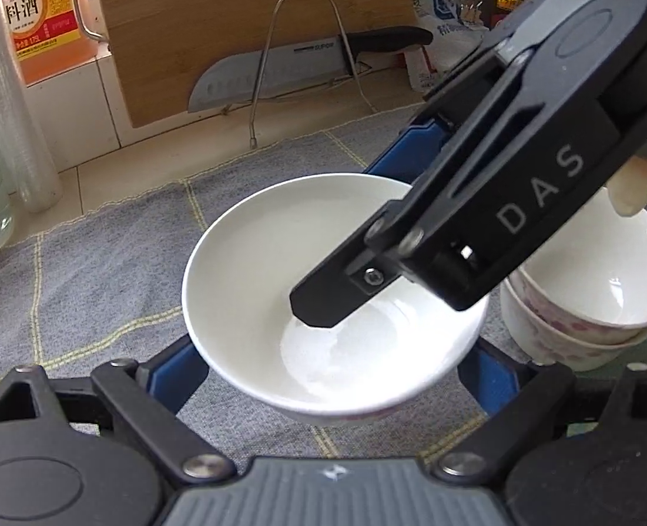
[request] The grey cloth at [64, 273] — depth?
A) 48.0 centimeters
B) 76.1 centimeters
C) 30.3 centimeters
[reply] C
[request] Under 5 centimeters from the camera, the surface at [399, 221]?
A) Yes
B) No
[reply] B
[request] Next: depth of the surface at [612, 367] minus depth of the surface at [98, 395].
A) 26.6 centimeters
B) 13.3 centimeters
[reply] B
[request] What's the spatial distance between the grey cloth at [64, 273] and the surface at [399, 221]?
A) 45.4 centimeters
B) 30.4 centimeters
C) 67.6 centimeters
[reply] B
